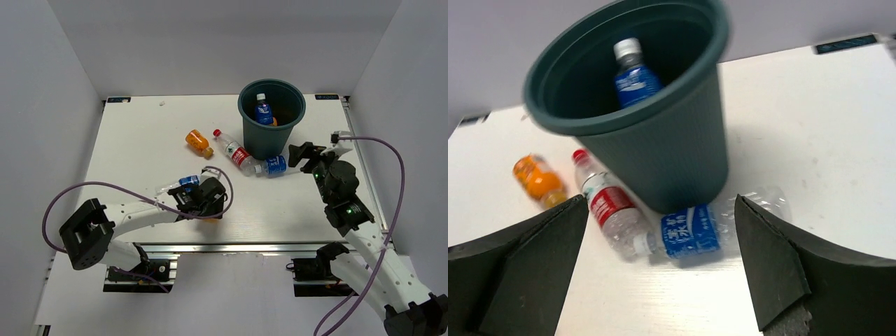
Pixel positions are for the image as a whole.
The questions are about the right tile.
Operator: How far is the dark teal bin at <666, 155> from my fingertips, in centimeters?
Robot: 14.6 centimeters.
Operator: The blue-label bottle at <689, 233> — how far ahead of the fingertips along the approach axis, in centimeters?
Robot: 7.7 centimeters.
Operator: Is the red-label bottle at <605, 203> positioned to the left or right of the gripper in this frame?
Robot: Left.
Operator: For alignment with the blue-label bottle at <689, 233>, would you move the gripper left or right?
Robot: Right.
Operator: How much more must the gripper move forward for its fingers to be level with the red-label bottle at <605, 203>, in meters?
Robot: 0.142 meters.
